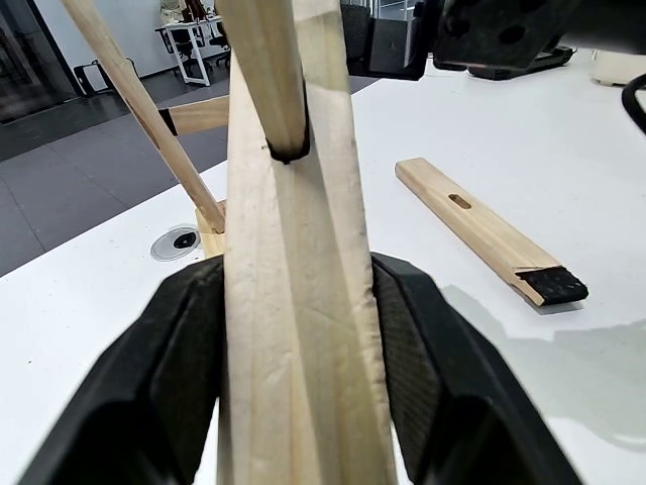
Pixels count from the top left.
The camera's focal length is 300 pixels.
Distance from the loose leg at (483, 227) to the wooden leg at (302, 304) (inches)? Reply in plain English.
Taking depth into account, the wooden leg at (302, 304) and the loose leg at (483, 227) are 10.8 in apart.

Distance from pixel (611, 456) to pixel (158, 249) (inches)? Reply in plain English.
Taking depth into account, pixel (158, 249) and pixel (611, 456) are 17.4 in apart.

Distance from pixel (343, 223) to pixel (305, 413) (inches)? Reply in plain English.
Taking depth into account, pixel (305, 413) and pixel (343, 223) are 1.9 in apart.

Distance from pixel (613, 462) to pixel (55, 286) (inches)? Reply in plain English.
Taking depth into account, pixel (55, 286) and pixel (613, 462) are 20.4 in apart.

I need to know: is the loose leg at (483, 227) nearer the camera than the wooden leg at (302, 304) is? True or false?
false

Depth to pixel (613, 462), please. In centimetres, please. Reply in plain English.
From where the picture was taken, pixel (613, 462) is about 16.0 cm away.

